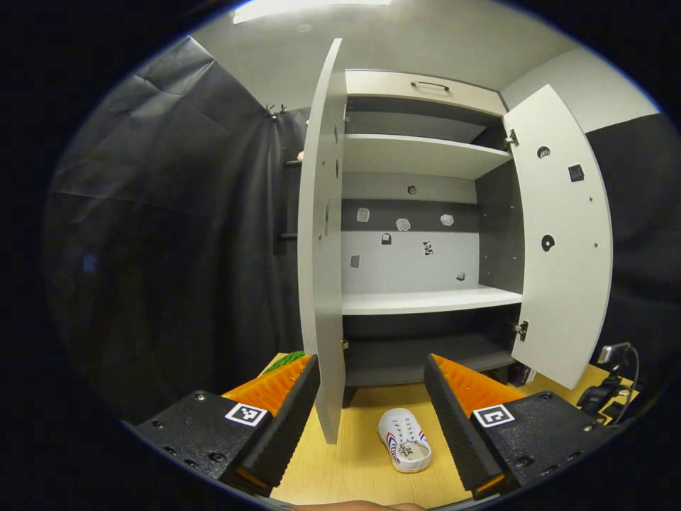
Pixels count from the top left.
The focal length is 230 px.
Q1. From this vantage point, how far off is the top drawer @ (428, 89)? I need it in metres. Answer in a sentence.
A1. I'd say 0.451 m.

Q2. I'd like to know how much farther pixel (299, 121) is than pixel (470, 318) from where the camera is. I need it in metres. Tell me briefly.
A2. About 0.310 m.

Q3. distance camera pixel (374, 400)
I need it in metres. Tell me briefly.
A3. Close to 0.485 m.

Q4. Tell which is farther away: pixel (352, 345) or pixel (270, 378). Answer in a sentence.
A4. Pixel (352, 345) sits farther back.

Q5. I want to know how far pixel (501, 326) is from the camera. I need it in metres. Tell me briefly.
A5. Estimated at 0.497 m.

